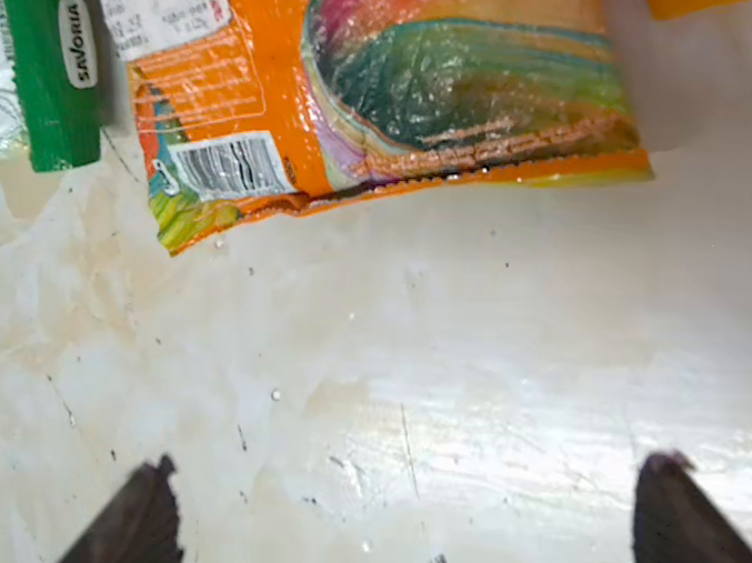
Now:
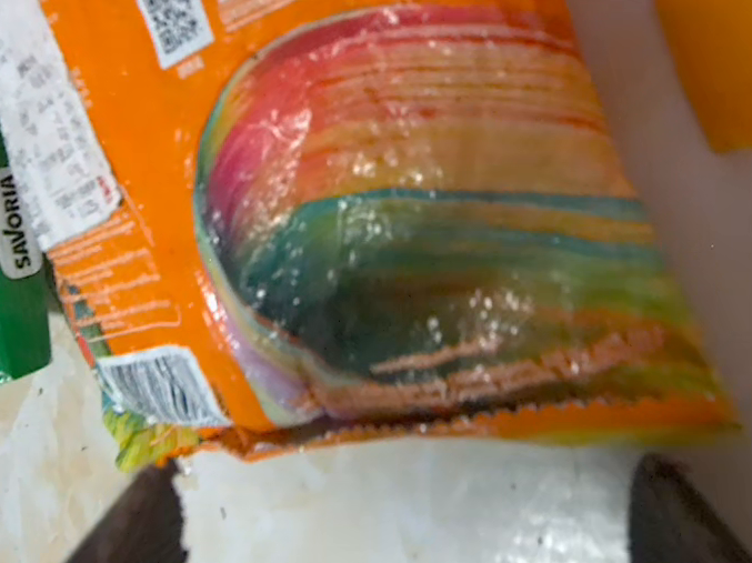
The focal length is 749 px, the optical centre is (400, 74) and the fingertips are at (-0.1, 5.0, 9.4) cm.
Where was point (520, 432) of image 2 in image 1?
[518, 178]
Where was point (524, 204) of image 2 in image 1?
[544, 34]
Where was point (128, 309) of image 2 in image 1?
[211, 105]
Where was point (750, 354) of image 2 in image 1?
[656, 142]
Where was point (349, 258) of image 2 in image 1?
[421, 63]
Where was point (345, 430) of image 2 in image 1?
[390, 185]
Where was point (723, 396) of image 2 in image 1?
[645, 158]
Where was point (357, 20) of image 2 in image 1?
out of view
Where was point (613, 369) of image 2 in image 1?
[583, 139]
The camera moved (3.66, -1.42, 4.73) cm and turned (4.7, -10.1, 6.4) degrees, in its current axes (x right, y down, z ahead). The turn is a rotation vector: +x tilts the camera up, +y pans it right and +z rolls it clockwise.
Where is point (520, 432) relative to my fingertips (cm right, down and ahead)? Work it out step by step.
In image 1: (518, 178)
Lens distortion: small
Without the rotation = (518, 178) rotated by (-4.7, 10.1, -6.4) degrees = (677, 226)
Disparity in y = 226 - 432 = -206 px
Pixels from centre = 226 - 74 = 152 px
Depth = (focal length · move down - pixels from centre · move ahead) / disparity = (749 · (-1.42) - 152 · 4.73) / (-206) = (-1063.58 - 718.96) / (-206) = -1782.54 / (-206) = 8.7 cm
Right of the camera ≈ 1.4 cm
Down from the camera ≈ 3.9 cm
From the fingertips = (right, down, depth) - fingertips = (1.4, 3.9, 8.7) - (-0.1, 5.0, 9.4) = (1.5, -1.1, -0.7) cm
Between the fingers? maybe
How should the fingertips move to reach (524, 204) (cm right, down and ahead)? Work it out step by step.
In image 1: (544, 34)
Lens distortion: small
Without the rotation = (544, 34) rotated by (-4.7, 10.1, -6.4) degrees = (684, 71)
Disparity in x = 684 - 524 = 160 px
Pixels from centre = 684 - 400 = 284 px
Depth = (focal length · move right - pixels from centre · move ahead) / disparity = (749 · 3.66 - 284 · 4.73) / 160 = (2741.34 - 1343.32) / 160 = 1398.02 / 160 = 8.7 cm
Right of the camera = (x - centre x) · depth / focal length = (524 - 400) · 8.7 / 749 = 1.4 cm
Down from the camera = (y - centre y) · depth / focal length = (204 - 74) · 8.7 / 749 = 1.5 cm
From the fingertips = (right, down, depth) - fingertips = (1.4, 1.5, 8.7) - (-0.1, 5.0, 9.4) = (1.5, -3.5, -0.7) cm
Between the fingers? no
